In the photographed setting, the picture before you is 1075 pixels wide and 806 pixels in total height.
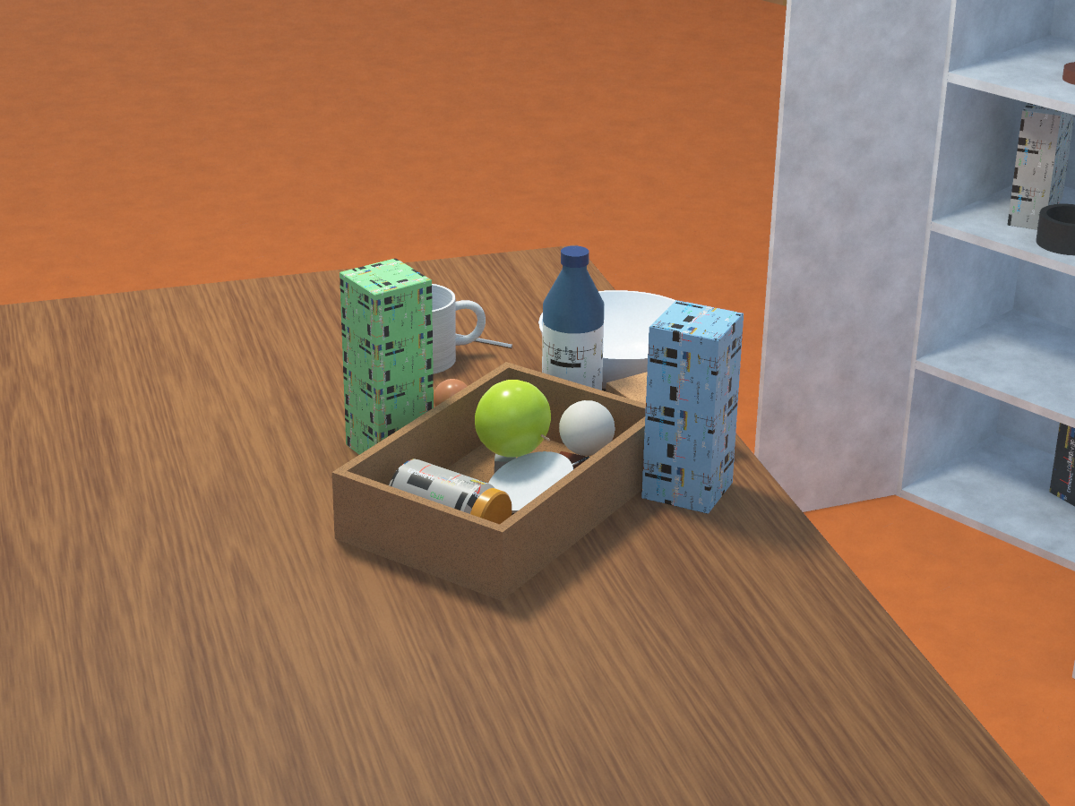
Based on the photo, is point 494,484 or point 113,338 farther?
point 113,338

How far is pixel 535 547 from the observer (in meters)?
1.822

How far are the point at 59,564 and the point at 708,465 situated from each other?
2.103 ft

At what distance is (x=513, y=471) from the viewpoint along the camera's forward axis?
6.388 feet

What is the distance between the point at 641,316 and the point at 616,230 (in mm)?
2125

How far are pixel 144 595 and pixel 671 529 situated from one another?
20.40 inches

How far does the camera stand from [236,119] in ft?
16.575

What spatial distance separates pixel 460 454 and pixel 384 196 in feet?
8.536

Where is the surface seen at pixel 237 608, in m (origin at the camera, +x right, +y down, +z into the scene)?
(-0.278, 0.191, 1.778)

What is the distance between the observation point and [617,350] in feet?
7.447

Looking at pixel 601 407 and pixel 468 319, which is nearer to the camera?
pixel 601 407

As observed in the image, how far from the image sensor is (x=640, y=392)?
204.9 centimetres

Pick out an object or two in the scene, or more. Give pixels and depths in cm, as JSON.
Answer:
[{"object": "bottle", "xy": [573, 323], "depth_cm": 203.6}]

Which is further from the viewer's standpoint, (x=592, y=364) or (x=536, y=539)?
(x=592, y=364)

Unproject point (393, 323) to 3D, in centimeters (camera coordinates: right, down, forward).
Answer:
(-14.6, -8.1, 195.2)

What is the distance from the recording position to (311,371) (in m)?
2.226

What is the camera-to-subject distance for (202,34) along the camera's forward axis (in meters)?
5.752

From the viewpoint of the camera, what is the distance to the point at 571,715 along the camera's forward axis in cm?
163.6
